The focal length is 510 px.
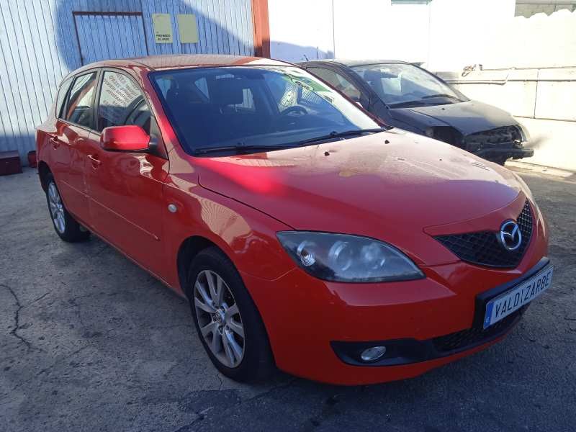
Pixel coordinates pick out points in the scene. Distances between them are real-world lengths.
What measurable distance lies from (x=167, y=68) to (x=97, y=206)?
1162 mm

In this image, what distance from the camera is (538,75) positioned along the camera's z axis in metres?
7.33

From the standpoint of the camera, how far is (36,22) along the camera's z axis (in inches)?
336

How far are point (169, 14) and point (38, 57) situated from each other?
2503 mm

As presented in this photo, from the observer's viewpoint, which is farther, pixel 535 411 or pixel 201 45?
pixel 201 45

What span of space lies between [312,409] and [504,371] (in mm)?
1034

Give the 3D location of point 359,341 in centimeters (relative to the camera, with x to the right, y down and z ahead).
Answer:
(29, 52, 209)

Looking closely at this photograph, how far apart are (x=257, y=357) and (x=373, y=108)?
14.2 ft

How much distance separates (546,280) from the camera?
99.0 inches

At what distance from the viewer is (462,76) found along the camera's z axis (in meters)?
8.44

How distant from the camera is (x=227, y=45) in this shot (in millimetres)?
10422

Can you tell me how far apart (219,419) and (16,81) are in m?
8.19

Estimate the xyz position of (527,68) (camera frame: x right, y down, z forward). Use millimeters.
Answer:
(3599, -2224, 7676)

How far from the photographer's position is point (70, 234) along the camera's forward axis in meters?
4.81

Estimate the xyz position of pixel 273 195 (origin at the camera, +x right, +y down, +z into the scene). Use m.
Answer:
(-0.07, -0.10, 2.37)

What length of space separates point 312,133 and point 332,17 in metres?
8.57

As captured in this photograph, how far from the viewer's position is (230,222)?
93.7 inches

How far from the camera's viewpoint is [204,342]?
2.84m

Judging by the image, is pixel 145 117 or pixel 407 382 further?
pixel 145 117

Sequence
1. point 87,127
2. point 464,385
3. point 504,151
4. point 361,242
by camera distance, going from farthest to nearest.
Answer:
point 504,151 → point 87,127 → point 464,385 → point 361,242

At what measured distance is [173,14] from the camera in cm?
972

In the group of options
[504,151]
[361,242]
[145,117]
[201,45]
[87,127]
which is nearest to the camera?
[361,242]

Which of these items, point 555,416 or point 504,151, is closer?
point 555,416
